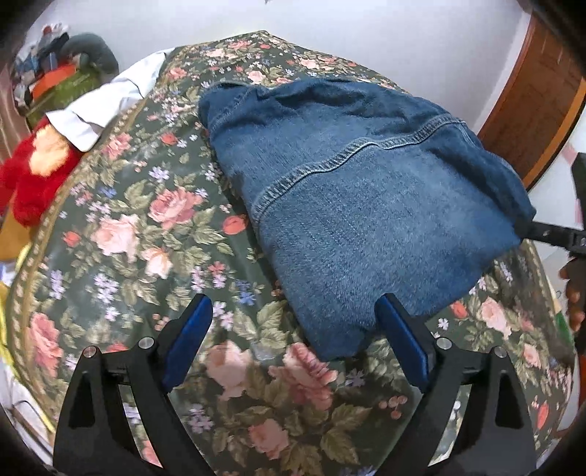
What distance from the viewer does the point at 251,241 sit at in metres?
0.229

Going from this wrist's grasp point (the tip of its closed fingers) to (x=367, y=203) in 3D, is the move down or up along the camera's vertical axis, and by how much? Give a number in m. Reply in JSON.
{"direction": "up", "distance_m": 0.057}

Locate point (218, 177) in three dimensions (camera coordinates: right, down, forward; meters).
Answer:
(-0.095, -0.073, 0.266)

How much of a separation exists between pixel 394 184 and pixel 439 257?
6.3 cm

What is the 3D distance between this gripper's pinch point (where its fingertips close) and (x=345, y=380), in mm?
77

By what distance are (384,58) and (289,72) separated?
46.49 inches

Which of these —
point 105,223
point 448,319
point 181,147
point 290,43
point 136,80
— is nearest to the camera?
point 448,319

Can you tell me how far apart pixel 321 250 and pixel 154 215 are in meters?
0.191

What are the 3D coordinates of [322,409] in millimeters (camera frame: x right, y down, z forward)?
(20, 125, 127)

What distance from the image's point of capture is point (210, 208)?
0.244m

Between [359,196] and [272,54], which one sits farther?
[272,54]

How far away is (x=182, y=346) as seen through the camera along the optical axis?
0.241 feet

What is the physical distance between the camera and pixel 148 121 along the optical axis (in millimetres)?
297

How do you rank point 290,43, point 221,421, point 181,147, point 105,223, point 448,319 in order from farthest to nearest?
point 290,43
point 181,147
point 105,223
point 448,319
point 221,421

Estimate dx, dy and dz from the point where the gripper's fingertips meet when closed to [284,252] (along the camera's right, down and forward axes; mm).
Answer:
(-7, -23, 28)

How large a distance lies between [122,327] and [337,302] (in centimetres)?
18.0

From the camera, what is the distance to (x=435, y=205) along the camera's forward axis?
5.69 inches

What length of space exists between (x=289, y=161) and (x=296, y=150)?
15mm

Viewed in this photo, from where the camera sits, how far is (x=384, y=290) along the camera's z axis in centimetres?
12.6

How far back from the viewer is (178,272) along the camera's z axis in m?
0.195

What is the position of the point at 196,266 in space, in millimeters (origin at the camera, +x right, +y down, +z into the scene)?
(-96, 30, 204)

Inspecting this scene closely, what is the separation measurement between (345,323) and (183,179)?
0.246m

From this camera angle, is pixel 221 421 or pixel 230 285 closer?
pixel 221 421

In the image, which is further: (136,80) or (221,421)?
(136,80)

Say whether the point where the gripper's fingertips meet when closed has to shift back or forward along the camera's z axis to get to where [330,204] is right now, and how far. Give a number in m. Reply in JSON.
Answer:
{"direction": "forward", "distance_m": 0.024}

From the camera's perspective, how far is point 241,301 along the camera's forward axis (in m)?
0.190

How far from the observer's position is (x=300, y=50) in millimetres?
505
